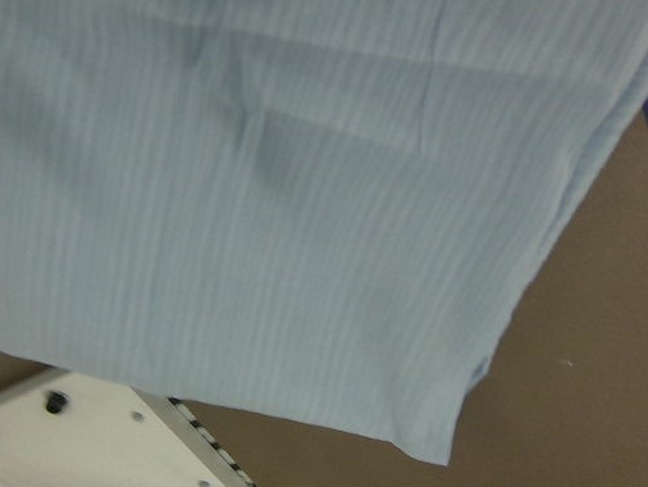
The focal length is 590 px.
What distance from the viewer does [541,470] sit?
33.8 centimetres

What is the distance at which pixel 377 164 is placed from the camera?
247mm

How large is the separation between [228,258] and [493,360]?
0.142 m

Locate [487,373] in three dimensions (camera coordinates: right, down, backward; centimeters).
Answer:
(8.3, 6.6, -30.4)

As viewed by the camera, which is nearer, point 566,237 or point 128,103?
point 128,103

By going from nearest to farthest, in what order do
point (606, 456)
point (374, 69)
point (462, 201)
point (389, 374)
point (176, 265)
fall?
1. point (374, 69)
2. point (462, 201)
3. point (176, 265)
4. point (389, 374)
5. point (606, 456)

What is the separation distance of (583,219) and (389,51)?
0.111 meters

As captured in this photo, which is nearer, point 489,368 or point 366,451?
point 489,368

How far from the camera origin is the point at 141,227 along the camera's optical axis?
266 mm

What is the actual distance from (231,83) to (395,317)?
0.130 meters

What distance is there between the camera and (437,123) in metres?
0.237

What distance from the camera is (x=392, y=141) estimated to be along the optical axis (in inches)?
9.48

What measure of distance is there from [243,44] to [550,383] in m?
0.222

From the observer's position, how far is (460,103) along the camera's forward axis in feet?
0.765

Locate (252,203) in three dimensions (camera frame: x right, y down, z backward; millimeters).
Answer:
(-31, -18, -256)

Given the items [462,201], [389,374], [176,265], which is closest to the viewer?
[462,201]

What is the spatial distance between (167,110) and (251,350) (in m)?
0.126

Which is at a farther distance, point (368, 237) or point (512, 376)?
point (512, 376)

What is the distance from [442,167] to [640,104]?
0.251 feet

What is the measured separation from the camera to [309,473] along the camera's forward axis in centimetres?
35.7

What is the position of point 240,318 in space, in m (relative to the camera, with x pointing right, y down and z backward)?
(-0.041, 0.037, -0.288)

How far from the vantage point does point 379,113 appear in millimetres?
235

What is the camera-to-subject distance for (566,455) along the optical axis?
0.330 meters
